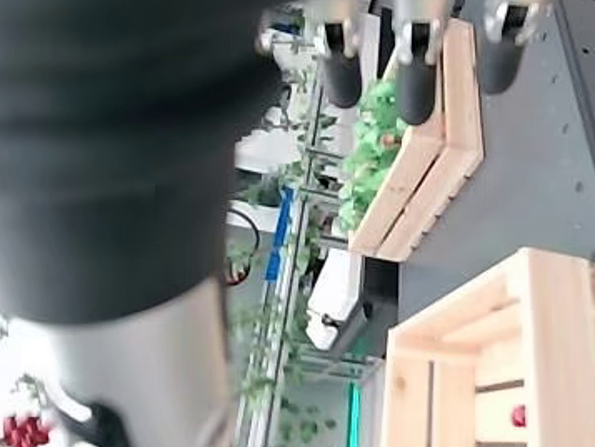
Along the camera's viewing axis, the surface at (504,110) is 68.3 cm out.
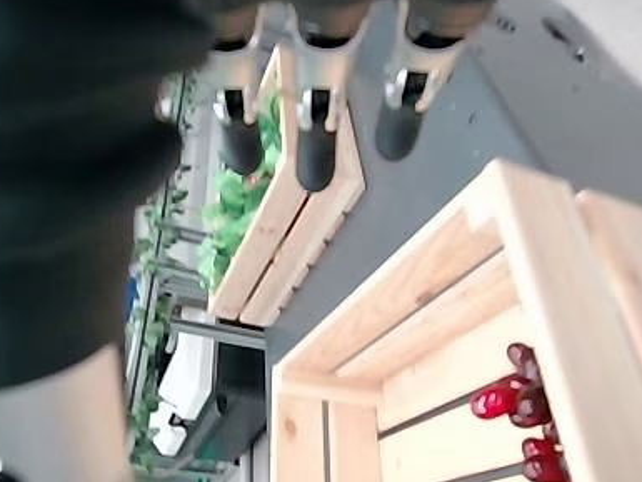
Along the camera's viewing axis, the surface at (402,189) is 60.1 cm out.
